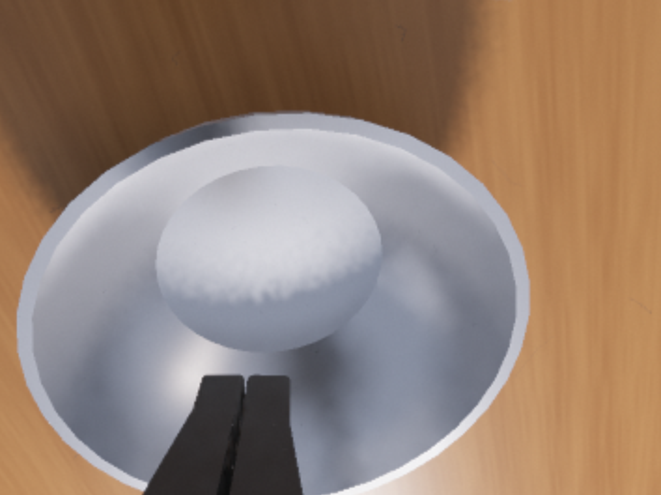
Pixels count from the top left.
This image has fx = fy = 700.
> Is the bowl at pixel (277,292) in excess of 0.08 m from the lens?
yes
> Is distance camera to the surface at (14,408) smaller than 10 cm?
no
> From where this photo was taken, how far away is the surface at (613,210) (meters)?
0.192 m
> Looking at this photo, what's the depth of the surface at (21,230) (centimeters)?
16.8 cm
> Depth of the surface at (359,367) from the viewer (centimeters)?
19.4 cm
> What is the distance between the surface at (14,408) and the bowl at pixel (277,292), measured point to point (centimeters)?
8.6 cm
